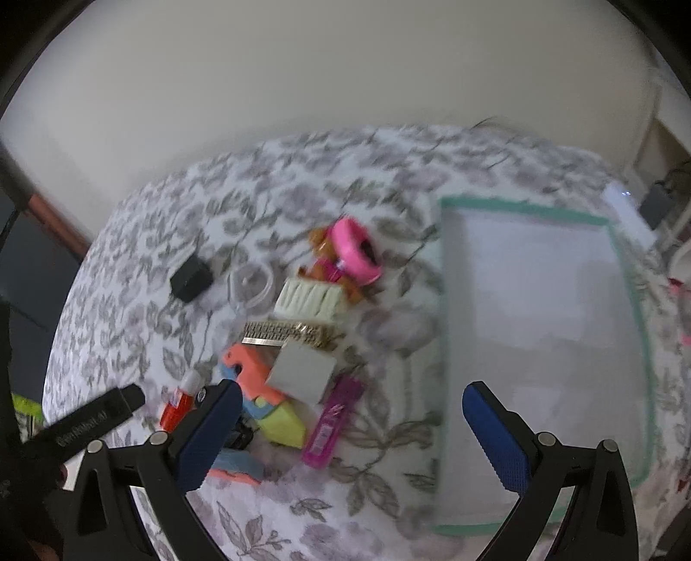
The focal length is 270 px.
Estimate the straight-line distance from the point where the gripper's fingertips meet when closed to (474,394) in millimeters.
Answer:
60

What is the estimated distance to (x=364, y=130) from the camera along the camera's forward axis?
14.69 inches

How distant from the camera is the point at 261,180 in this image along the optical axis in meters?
0.36

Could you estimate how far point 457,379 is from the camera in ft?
0.63

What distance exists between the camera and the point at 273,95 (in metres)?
0.36

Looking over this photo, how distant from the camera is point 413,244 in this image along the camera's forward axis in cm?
25.8

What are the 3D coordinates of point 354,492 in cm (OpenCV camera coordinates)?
(0.3, 14.7, 17.0)

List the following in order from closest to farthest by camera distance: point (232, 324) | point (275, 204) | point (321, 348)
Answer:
1. point (321, 348)
2. point (232, 324)
3. point (275, 204)

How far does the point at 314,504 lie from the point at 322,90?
56.0cm

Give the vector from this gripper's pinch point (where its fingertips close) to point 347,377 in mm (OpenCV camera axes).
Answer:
(-3, 22, 75)

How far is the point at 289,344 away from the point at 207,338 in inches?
4.97

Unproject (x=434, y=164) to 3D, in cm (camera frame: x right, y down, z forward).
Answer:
(11.1, -18.5, 30.5)

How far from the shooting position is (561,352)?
0.18m

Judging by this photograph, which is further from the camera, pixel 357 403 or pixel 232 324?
pixel 232 324

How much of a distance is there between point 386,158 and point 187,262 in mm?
295

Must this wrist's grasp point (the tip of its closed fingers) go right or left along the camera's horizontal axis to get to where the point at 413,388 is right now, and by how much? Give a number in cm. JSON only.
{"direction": "right", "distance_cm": 4.8}

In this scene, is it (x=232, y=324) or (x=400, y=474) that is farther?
(x=232, y=324)

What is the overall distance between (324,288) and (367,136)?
30.3 centimetres

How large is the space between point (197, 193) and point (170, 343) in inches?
11.40

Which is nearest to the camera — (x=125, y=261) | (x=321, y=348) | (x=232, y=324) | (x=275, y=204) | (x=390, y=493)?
(x=390, y=493)

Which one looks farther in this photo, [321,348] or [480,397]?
[321,348]

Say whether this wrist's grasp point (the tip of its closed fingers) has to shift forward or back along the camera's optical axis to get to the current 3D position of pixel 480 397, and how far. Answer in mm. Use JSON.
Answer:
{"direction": "back", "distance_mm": 40}

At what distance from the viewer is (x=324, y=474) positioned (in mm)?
181

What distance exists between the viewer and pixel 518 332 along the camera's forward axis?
0.644 ft

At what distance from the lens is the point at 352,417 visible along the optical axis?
199mm

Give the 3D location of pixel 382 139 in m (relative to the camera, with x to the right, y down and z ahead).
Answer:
(0.050, -0.254, 0.351)

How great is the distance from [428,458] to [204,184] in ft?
1.75
